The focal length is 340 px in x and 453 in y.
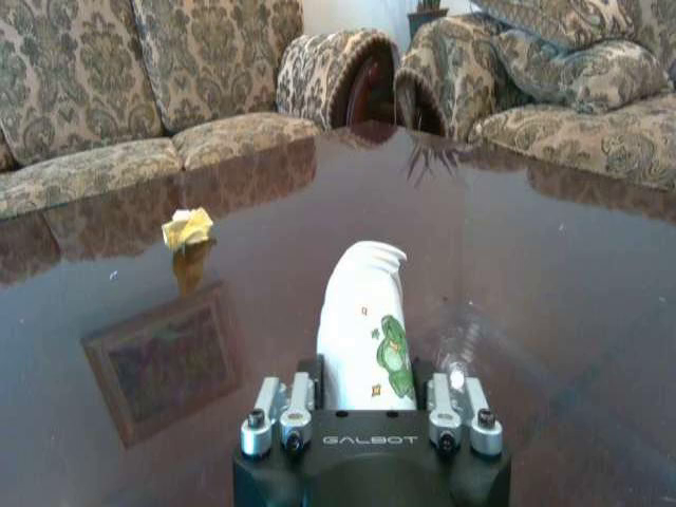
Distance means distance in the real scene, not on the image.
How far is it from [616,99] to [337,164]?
852mm

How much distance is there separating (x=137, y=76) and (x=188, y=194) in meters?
1.13

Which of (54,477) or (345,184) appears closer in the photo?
(54,477)

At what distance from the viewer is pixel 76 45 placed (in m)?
1.34

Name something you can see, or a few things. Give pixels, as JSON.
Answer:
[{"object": "crushed white cup", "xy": [364, 322]}]

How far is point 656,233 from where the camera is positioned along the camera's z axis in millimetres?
347

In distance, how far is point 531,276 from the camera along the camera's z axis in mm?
311

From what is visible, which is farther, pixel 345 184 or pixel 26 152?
pixel 26 152

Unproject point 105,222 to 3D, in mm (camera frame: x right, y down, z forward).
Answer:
(-380, -44, 547)

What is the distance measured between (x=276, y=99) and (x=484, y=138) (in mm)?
1052

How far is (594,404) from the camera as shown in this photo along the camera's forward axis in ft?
0.67

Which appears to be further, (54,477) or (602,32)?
(602,32)

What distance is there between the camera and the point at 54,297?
1.230ft

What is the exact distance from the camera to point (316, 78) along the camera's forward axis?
4.428 feet

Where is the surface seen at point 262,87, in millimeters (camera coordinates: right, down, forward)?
(-382, -621, 1653)

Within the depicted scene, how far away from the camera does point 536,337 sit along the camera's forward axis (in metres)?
0.25

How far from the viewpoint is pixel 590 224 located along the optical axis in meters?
0.38

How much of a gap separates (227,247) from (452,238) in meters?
0.27
